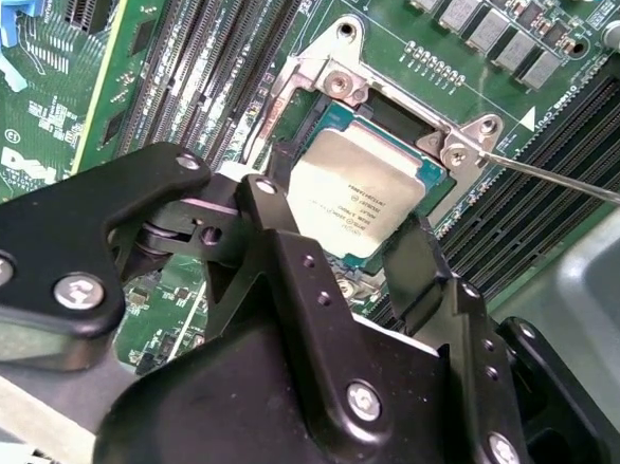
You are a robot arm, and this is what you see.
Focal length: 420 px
the spot at pixel column 168, row 252-the cpu at column 354, row 192 closer to camera: spot at pixel column 168, row 252
depth to the spot at pixel column 225, row 14 (mm): 120
camera-to-spot at pixel column 342, row 166 distance (mm): 139
depth of the spot at pixel column 114, row 204 (mm): 81
more distant: the spot at pixel column 124, row 26 or the spot at pixel column 280, row 25: spot at pixel column 280, row 25
the spot at pixel column 110, row 50 z-depth (mm): 97
Euclidean distance the cpu at column 354, row 192 to the spot at pixel column 168, row 252 (mm): 67
